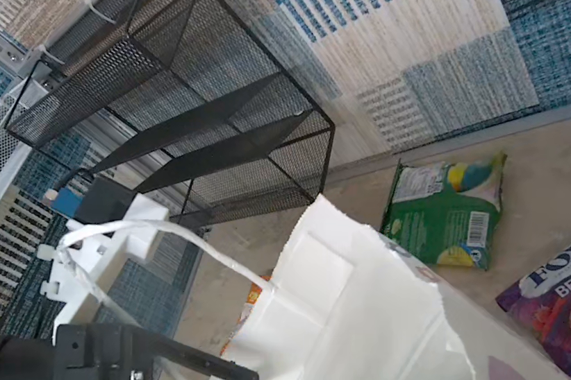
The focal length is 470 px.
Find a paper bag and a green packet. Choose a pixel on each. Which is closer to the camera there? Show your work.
Paper bag: at (372, 351), depth ~ 29.9 cm
Green packet: at (442, 216), depth ~ 53.1 cm
Depths: 29.9 < 53.1
Closer: paper bag
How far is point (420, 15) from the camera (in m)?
0.52
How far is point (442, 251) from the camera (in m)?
0.52
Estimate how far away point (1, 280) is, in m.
0.71
